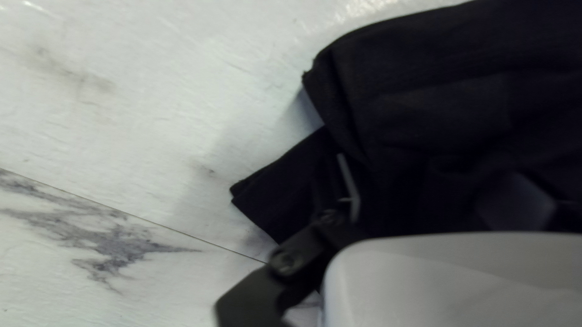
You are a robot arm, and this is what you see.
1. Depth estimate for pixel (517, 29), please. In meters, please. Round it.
0.14 m
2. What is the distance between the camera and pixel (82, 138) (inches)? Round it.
5 in
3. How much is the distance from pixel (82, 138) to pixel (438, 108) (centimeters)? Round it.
16 cm
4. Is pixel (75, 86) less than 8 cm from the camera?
No
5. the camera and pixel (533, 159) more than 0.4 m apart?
No
